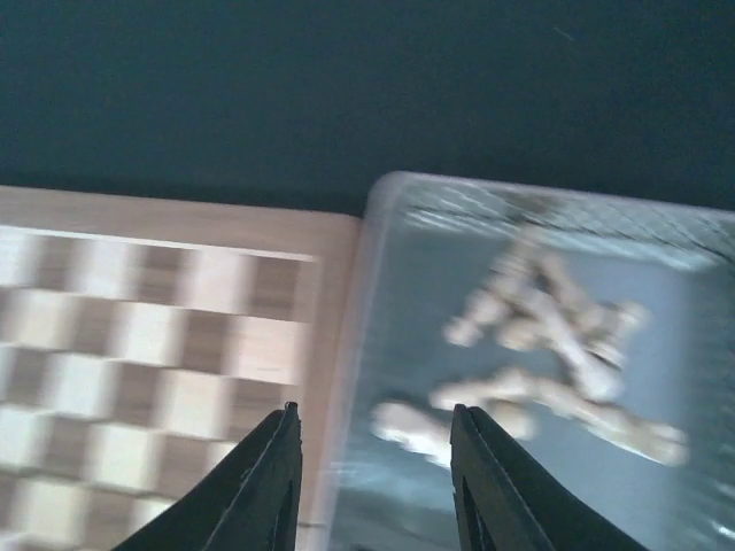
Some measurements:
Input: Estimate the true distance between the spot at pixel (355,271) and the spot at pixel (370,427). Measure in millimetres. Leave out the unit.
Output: 77
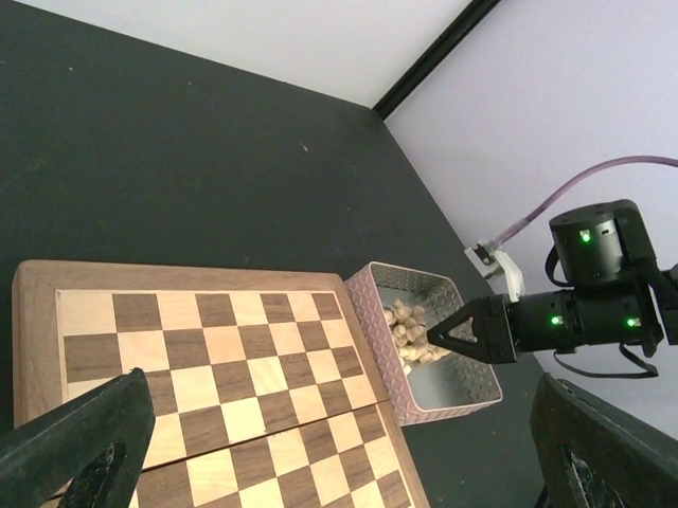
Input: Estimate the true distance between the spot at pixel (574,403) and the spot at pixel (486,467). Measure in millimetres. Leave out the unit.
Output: 477
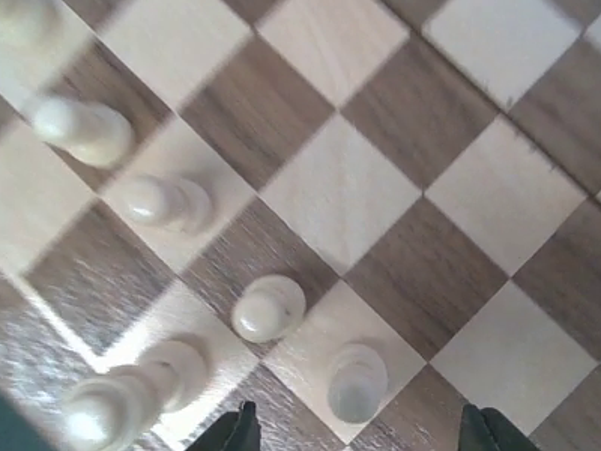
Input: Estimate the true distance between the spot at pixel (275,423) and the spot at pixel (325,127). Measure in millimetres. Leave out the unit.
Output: 77
